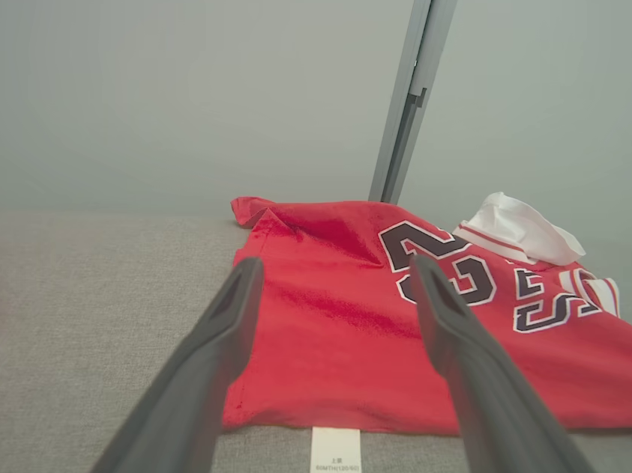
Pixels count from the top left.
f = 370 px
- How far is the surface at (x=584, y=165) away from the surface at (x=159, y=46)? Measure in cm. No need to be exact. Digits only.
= 87
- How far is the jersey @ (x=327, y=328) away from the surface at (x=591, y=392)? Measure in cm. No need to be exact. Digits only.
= 18
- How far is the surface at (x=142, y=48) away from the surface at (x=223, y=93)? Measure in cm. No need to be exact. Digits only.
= 12
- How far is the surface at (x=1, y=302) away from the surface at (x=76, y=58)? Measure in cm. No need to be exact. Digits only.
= 43
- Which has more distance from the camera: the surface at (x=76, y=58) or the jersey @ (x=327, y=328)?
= surface at (x=76, y=58)
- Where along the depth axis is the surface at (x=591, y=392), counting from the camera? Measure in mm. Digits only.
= 228
